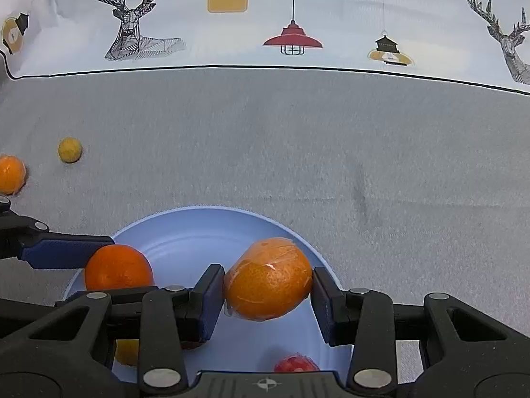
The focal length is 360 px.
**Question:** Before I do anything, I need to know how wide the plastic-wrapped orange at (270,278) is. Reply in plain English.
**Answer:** Somewhere near 3.5 centimeters.

